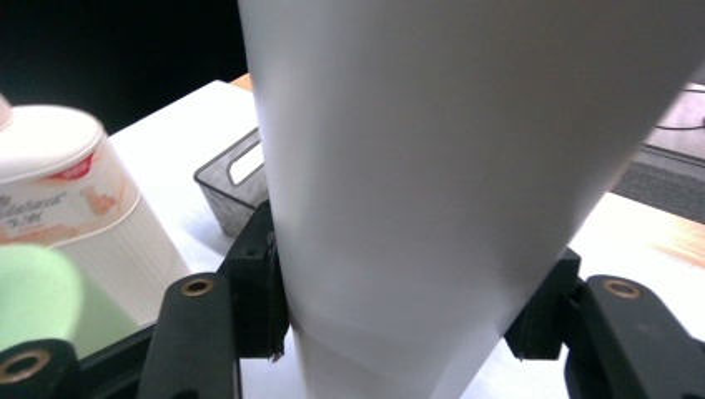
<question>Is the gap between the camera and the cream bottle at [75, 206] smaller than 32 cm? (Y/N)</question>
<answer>Y</answer>
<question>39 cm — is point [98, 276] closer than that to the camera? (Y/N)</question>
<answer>Y</answer>
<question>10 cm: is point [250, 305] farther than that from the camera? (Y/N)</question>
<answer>N</answer>
